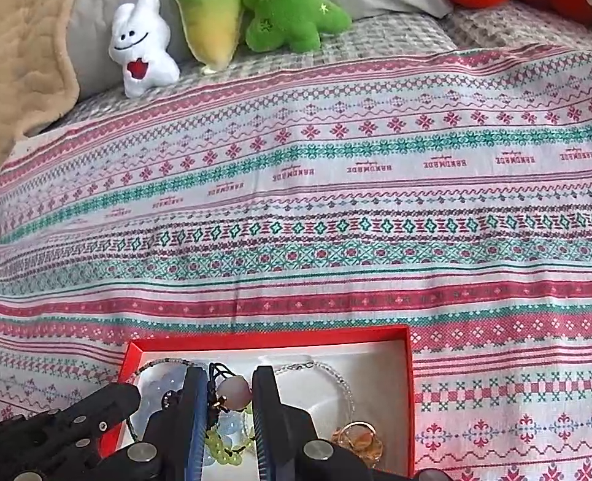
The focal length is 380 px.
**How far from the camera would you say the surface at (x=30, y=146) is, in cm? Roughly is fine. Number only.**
54

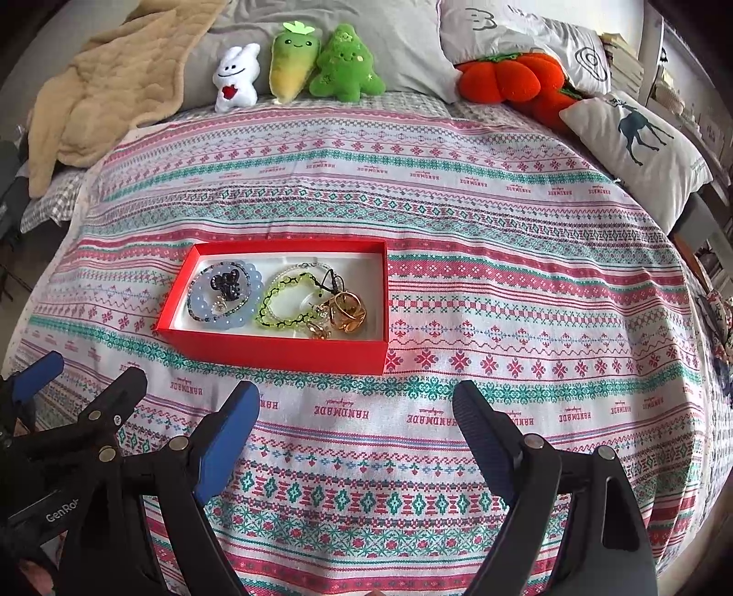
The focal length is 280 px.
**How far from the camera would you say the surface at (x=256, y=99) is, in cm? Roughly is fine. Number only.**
50

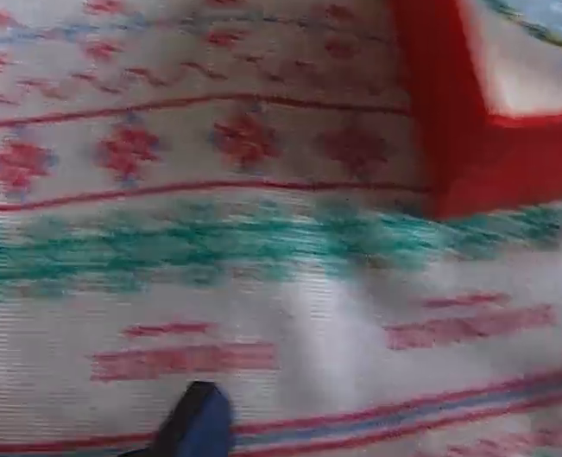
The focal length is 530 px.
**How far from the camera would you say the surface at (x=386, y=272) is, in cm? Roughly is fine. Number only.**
15

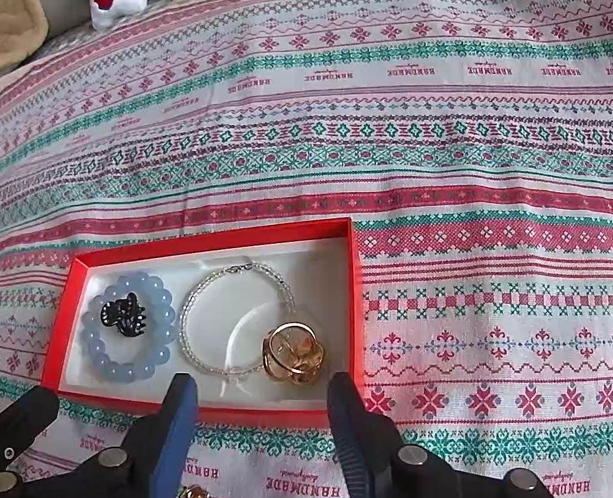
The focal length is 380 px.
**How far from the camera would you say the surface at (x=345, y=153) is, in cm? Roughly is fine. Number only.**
26

